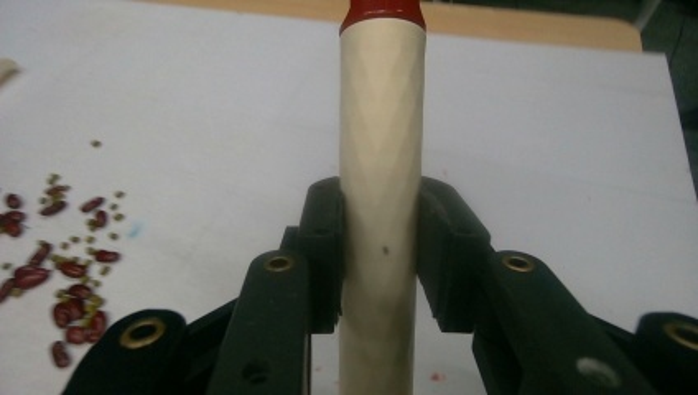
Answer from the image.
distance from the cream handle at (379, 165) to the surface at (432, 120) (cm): 19.6
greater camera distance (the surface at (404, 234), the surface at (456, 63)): surface at (456, 63)
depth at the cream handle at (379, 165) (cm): 8.8
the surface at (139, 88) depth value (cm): 32.4
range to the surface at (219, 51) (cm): 35.0
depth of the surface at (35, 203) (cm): 25.2
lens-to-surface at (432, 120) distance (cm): 27.0
